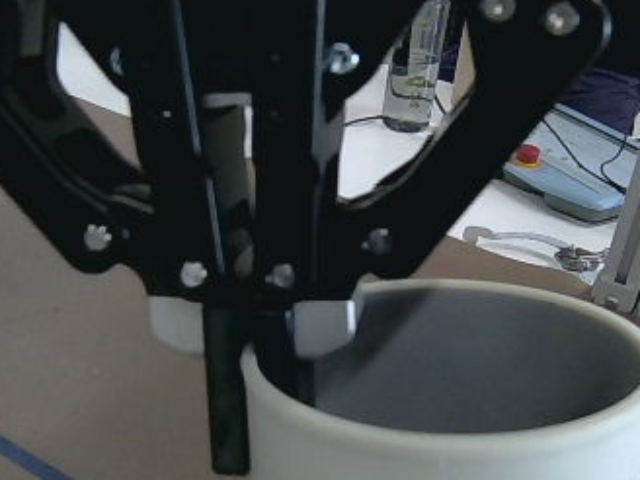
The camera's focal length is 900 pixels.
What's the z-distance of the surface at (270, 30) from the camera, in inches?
6.1 in.
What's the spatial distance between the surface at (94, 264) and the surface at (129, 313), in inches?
17.6 in.
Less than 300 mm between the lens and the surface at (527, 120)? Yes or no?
Yes.
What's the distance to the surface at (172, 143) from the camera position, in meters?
0.165 m.
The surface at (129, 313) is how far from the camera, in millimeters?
615 mm.
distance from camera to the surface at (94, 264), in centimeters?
17.8 cm.
